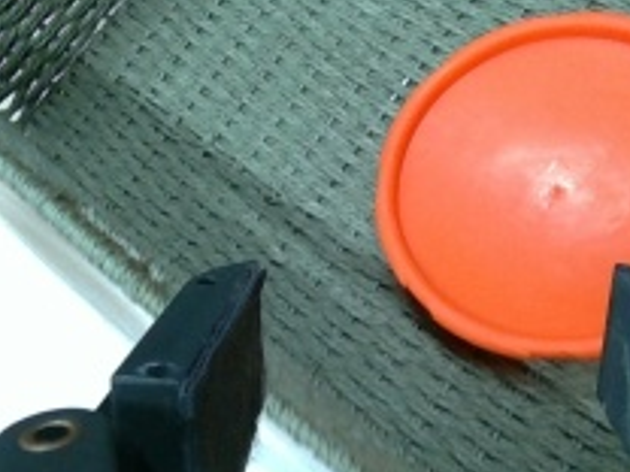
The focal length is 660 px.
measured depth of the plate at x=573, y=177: 0.259 m
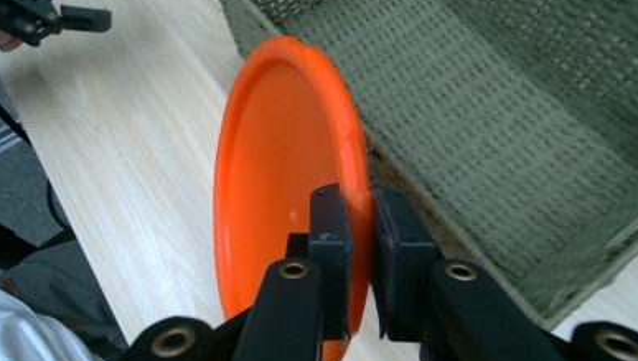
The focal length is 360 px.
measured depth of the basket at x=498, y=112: 0.372 m
